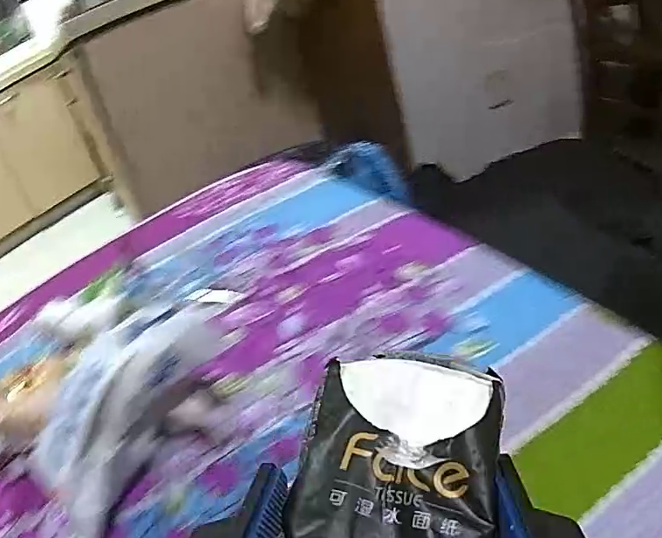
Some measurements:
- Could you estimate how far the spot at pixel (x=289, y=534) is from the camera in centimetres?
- 10.0 centimetres
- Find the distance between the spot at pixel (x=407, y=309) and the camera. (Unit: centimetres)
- 31.9 centimetres
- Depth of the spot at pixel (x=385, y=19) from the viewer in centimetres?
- 108.6 centimetres
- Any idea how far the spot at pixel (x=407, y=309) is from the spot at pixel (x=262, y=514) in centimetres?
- 23.1 centimetres
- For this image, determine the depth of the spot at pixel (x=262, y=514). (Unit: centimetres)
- 9.6 centimetres
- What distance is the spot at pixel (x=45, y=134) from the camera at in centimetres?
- 238.2 centimetres
